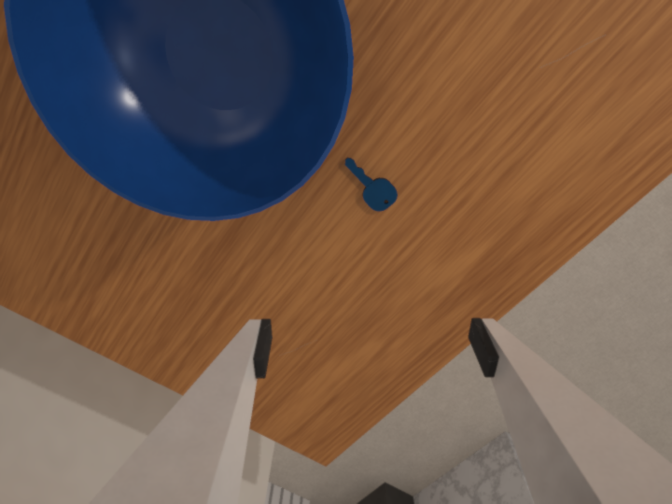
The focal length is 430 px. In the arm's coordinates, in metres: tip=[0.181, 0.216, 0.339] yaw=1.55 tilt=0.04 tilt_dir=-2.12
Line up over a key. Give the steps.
Key: pixel (373, 189)
Where the gripper would land: (353, 113)
Gap right in the picture: about 0.018 m
Gap up in the picture: about -0.062 m
Picture right, in the arm's axes = (cos(yaw), sin(yaw)) = (cos(1.55), sin(1.55)) = (0.021, 1.000)
Picture up, in the arm's axes = (-sin(yaw), cos(yaw)) = (-1.000, 0.021)
Move = gap right * picture right + gap up * picture up = 0.018 * (0.021, 1.000) + (-0.062) * (-1.000, 0.021) = (0.062, 0.017) m
New position = tip + move = (0.181, 0.216) + (0.062, 0.017) = (0.243, 0.233) m
Length of the move = sqrt(0.062^2 + 0.017^2) = 0.064 m
Already lined up (within 0.02 m)? 0.064 >= 0.02, so no
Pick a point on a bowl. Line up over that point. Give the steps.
Bowl: pixel (189, 94)
Where the gripper would land: (353, 113)
Gap right in the picture: about -0.129 m
Gap up in the picture: about 0.014 m
Picture right, in the arm's axes = (cos(yaw), sin(yaw)) = (cos(1.55), sin(1.55)) = (0.021, 1.000)
Picture up, in the arm's axes = (-sin(yaw), cos(yaw)) = (-1.000, 0.021)
Move = gap right * picture right + gap up * picture up = -0.129 * (0.021, 1.000) + 0.014 * (-1.000, 0.021) = (-0.017, -0.129) m
New position = tip + move = (0.181, 0.216) + (-0.017, -0.129) = (0.164, 0.087) m
Length of the move = sqrt((-0.017)^2 + (-0.129)^2) = 0.130 m
Already lined up (within 0.02 m)? 0.130 >= 0.02, so no
